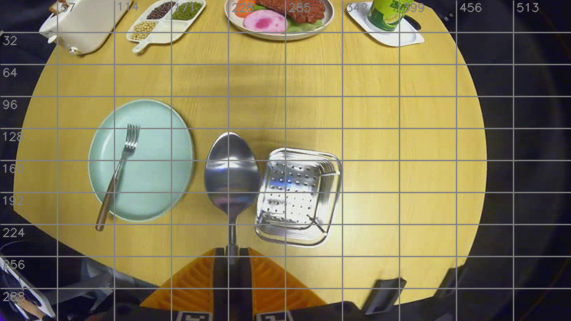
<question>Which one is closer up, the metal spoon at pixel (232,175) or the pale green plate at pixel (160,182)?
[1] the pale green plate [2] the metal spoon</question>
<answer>[2]</answer>
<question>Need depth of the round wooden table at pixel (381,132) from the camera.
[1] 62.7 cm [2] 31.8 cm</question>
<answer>[2]</answer>
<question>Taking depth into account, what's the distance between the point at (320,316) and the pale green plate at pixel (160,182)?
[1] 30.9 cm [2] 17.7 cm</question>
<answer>[1]</answer>
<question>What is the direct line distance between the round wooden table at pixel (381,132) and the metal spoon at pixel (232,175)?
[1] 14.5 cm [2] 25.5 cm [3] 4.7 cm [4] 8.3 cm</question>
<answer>[2]</answer>
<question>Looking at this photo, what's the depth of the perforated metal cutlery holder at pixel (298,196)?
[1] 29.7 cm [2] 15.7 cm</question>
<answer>[1]</answer>
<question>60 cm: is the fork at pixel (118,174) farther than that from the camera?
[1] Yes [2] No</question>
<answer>[2]</answer>
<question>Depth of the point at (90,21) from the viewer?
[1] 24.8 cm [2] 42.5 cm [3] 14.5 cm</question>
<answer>[1]</answer>
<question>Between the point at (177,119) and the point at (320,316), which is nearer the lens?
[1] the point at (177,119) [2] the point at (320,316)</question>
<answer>[2]</answer>
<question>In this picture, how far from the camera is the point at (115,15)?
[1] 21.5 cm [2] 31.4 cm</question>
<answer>[2]</answer>
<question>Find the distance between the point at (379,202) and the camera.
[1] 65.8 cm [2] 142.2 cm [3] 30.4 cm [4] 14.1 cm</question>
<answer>[3]</answer>
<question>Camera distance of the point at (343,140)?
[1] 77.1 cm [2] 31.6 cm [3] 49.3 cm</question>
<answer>[2]</answer>
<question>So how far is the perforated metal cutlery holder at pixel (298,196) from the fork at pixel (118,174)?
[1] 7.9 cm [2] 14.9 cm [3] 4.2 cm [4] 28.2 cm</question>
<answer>[4]</answer>
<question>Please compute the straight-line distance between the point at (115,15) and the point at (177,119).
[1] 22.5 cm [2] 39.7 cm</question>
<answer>[2]</answer>
